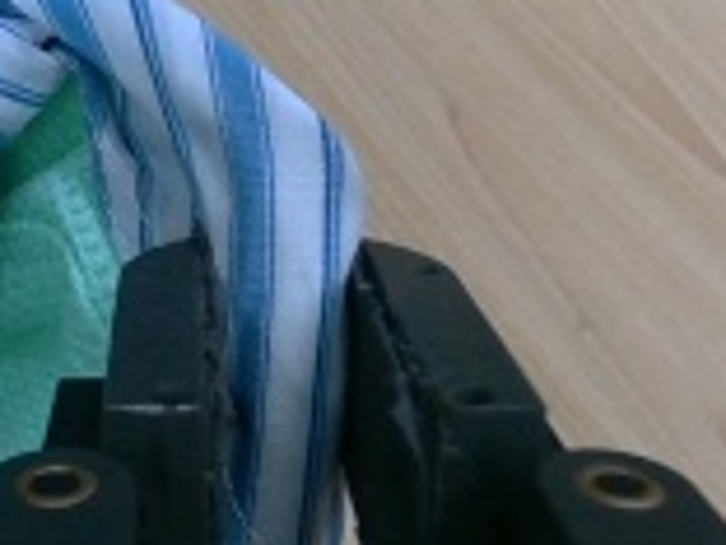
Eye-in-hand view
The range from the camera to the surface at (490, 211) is 23.3 cm.
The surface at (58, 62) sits 8.6 cm from the camera.
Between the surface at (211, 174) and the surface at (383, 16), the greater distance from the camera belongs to the surface at (383, 16).
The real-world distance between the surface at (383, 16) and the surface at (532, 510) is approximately 18.8 cm.
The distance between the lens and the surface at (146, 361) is 7.2 cm.
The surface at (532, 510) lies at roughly 7.1 cm from the camera.
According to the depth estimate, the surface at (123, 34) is 8.3 cm from the camera.
